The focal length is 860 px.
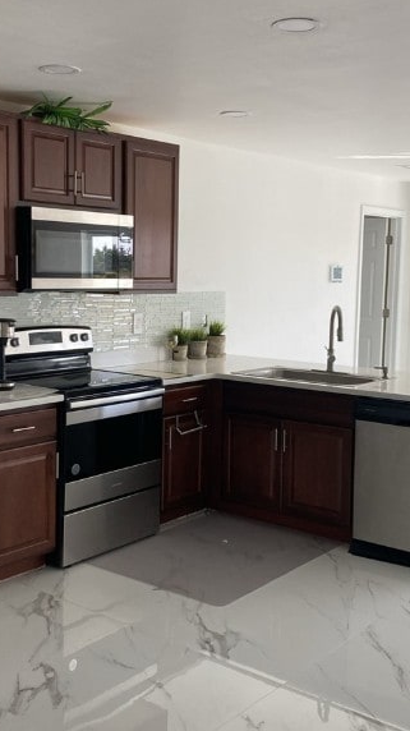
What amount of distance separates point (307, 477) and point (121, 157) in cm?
199

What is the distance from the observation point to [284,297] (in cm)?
681

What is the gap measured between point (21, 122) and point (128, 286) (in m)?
1.07

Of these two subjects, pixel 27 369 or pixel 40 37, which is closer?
pixel 40 37

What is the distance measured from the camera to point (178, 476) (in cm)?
480

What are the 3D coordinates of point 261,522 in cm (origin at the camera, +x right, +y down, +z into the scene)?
(32, 89, 488)

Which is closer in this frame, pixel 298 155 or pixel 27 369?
pixel 27 369

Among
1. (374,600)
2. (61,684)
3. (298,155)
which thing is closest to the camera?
(61,684)

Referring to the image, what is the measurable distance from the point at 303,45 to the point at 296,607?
230cm

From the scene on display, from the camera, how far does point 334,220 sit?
7.34 metres

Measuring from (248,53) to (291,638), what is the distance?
7.64 ft

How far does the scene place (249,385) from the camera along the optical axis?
15.9ft

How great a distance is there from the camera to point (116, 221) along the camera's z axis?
4603 millimetres

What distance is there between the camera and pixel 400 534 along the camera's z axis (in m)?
4.28

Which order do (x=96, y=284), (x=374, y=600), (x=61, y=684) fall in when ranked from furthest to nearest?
(x=96, y=284) → (x=374, y=600) → (x=61, y=684)

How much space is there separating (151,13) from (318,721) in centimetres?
242

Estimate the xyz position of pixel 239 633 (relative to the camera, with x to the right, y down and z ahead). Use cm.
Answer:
(14, 107, 343)

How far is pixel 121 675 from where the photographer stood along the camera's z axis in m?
3.06

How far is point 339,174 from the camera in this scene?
7371 millimetres

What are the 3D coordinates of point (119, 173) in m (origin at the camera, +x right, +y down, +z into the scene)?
(-0.46, -1.04, 4.65)

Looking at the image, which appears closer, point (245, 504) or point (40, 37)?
point (40, 37)

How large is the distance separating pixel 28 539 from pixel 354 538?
5.45 feet

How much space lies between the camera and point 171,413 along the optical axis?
4.69 metres
